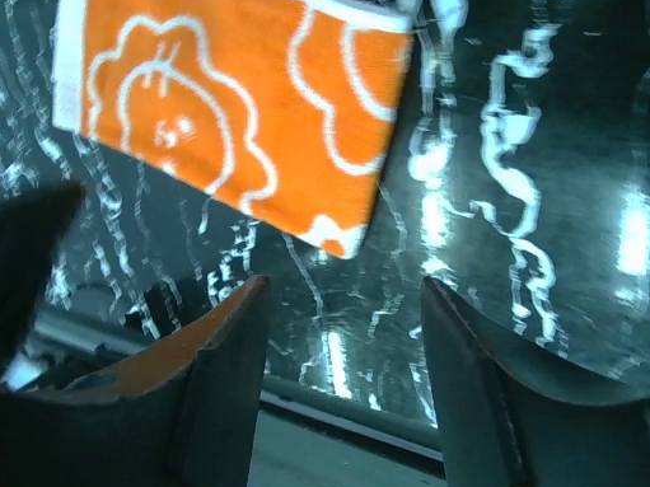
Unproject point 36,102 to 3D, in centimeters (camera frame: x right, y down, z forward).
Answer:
(-24.3, -11.9, 42.3)

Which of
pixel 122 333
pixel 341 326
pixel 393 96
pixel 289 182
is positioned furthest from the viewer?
pixel 122 333

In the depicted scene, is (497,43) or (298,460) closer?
(497,43)

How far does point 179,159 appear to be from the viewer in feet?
1.081

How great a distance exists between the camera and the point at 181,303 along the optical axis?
16.82 inches

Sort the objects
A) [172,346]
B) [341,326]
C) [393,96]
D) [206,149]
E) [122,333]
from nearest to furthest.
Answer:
[172,346], [393,96], [206,149], [341,326], [122,333]

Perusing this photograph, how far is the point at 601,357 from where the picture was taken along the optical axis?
0.248m

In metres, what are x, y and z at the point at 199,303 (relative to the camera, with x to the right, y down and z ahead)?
(-0.102, 0.048, 0.414)

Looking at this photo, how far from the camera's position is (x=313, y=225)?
0.296 meters

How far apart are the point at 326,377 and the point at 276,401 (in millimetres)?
71

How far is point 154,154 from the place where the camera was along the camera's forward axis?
13.37 inches

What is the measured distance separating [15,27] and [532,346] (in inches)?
18.02

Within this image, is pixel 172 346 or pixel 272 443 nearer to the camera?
pixel 172 346

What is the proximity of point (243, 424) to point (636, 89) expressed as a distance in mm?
194

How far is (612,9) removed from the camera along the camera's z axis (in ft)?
0.610

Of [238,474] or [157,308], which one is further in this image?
[157,308]

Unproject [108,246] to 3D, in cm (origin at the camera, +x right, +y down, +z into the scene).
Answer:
(-19.2, 0.2, 45.1)

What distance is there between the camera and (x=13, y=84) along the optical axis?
430 mm

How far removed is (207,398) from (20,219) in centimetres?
16.3

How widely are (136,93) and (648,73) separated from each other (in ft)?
0.941

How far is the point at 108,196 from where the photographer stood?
0.421 meters

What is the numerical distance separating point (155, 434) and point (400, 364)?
0.896ft

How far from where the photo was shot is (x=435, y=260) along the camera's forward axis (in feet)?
0.908
